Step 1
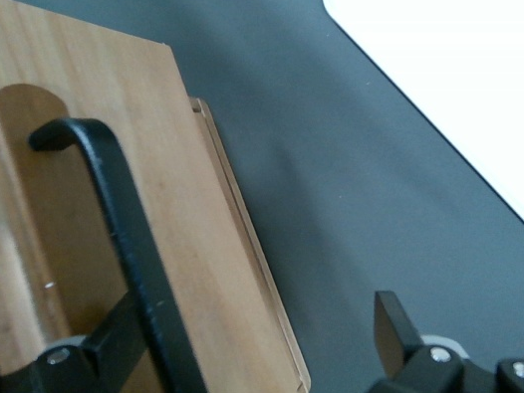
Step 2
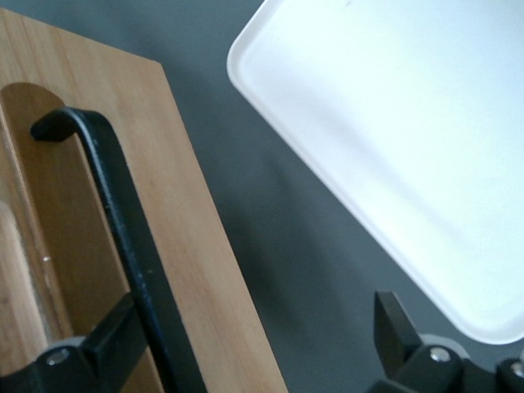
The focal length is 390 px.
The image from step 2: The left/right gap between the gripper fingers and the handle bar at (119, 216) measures 47mm left.
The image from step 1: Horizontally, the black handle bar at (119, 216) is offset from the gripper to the left.
